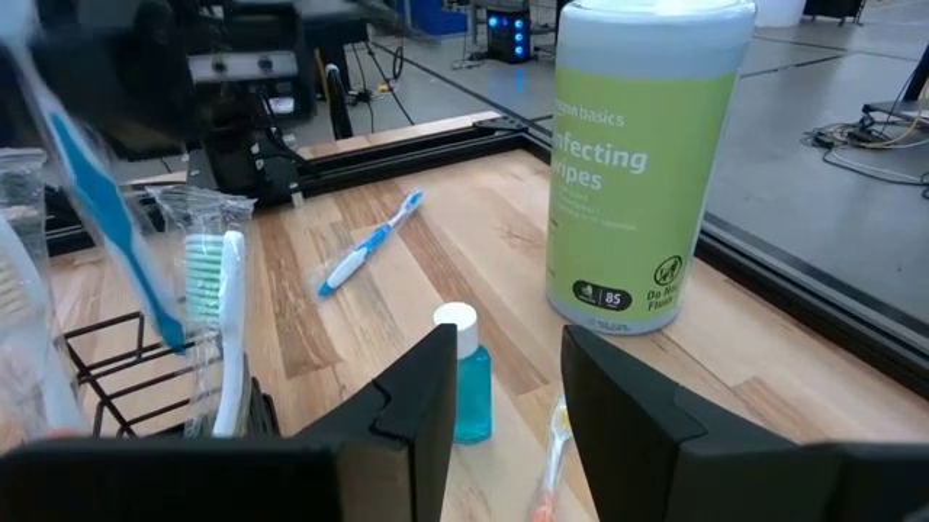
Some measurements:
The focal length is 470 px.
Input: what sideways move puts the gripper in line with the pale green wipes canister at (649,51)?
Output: Best guess: 0.084 m right.
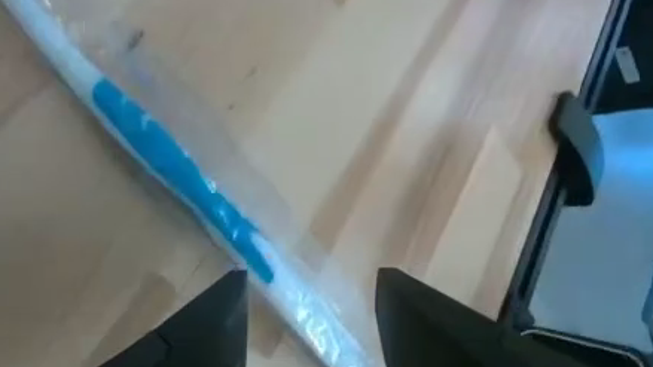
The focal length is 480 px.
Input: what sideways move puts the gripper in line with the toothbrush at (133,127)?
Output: Best guess: 0.040 m left.
